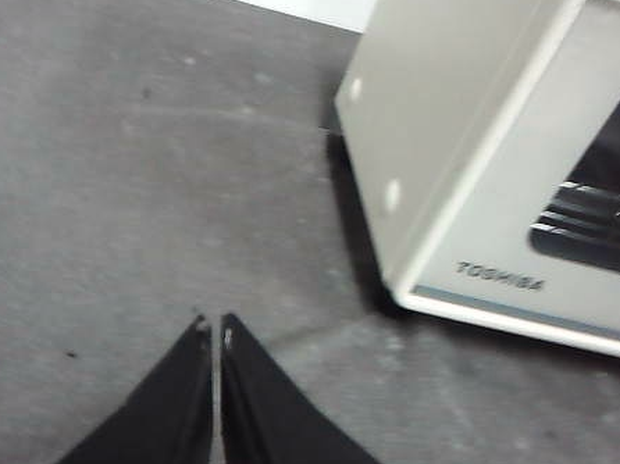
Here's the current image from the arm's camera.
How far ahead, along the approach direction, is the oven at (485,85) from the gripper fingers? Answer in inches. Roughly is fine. ~5 inches
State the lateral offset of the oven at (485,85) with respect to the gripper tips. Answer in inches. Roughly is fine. right: 4 inches
